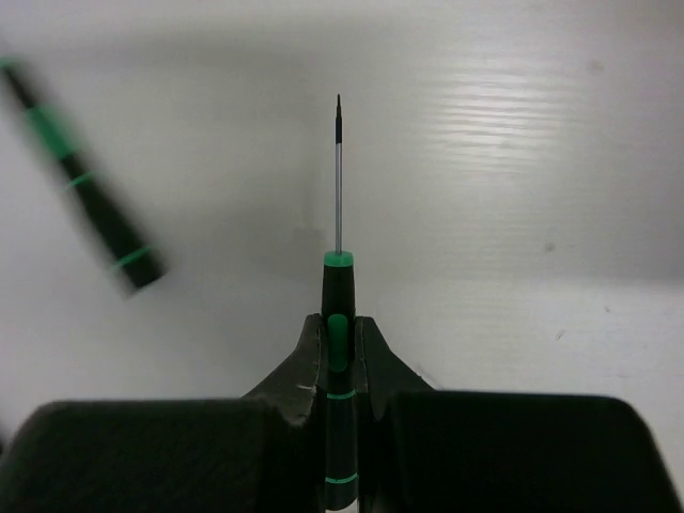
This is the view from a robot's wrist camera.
- point [654, 421] range from camera (mm): 181
- sensor-to-point [143, 126] distance (mm): 162
- point [292, 398] depth (from camera) (mm): 79
- depth at point [620, 49] (mm): 138
- range to point [666, 212] (mm): 153
